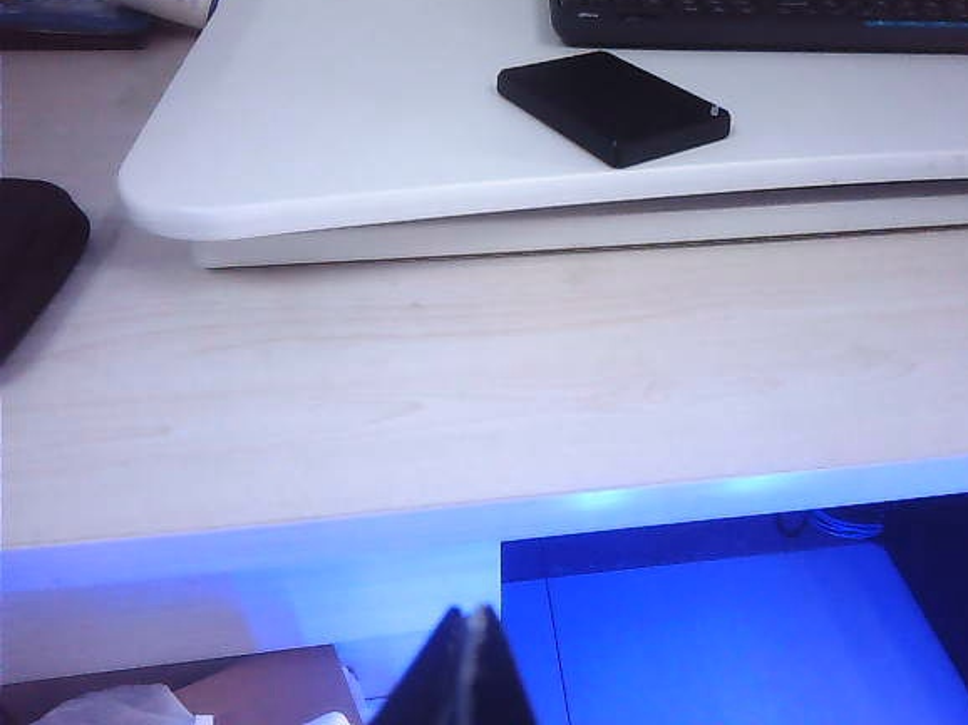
Taken left-right from the claw, the portable hard drive at (627, 114) is located 1.8 inches right.
From the fingertips, the distance to the white platform at (325, 106) comes to 15.3 inches.
The portable hard drive at (627, 114) is at a depth of 15.9 inches.
